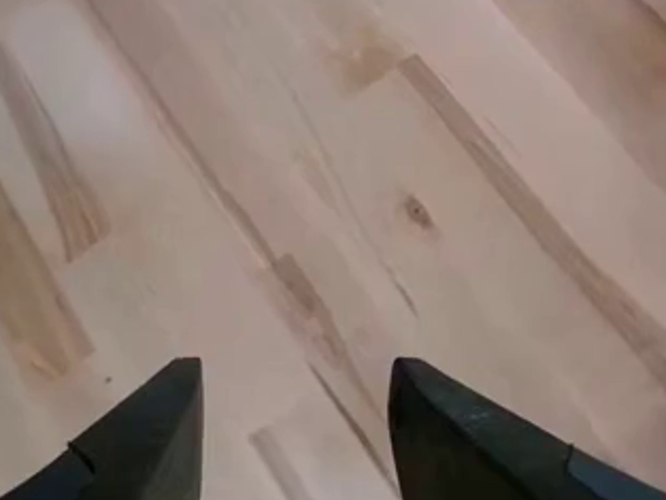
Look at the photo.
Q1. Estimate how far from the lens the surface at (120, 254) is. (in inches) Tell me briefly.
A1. 14.0 inches.

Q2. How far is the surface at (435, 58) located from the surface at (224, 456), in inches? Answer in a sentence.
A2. They're about 8.7 inches apart.

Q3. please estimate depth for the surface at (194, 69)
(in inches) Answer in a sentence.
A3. I'd say 14.7 inches.

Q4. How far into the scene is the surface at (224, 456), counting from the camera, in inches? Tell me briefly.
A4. Close to 12.9 inches.

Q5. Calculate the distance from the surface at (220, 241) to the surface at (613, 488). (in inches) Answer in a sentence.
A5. My estimate is 11.5 inches.

